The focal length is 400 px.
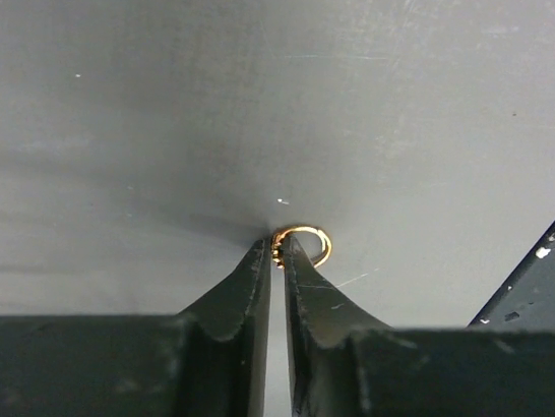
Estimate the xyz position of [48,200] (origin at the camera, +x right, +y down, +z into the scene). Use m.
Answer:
(-0.078, -0.003, 0.134)

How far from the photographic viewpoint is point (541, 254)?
0.157 metres

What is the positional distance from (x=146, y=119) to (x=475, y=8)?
0.311 feet

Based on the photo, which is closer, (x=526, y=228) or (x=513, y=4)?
(x=513, y=4)

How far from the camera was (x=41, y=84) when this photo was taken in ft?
0.357

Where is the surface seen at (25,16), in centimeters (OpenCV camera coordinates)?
(-6.4, -4.9, 9.8)

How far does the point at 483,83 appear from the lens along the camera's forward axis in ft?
0.374

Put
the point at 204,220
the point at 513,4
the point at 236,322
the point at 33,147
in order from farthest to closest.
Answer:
the point at 204,220, the point at 33,147, the point at 513,4, the point at 236,322

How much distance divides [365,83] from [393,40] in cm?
1.4

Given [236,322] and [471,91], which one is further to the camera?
[471,91]

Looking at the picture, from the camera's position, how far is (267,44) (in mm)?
105

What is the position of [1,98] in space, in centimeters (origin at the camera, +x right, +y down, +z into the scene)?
(-7.9, -3.1, 11.1)

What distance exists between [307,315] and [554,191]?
114mm

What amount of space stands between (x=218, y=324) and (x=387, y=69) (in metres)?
0.082

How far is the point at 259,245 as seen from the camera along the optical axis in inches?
5.34

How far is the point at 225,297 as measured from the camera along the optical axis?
0.297 feet

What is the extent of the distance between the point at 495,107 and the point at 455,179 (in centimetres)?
2.7

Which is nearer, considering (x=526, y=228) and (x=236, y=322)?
(x=236, y=322)

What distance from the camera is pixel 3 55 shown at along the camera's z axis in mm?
103

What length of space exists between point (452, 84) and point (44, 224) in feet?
0.468

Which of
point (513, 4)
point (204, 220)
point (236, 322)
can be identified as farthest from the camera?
point (204, 220)

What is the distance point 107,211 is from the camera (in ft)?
0.450

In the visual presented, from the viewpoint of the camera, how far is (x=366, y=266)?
0.526 feet
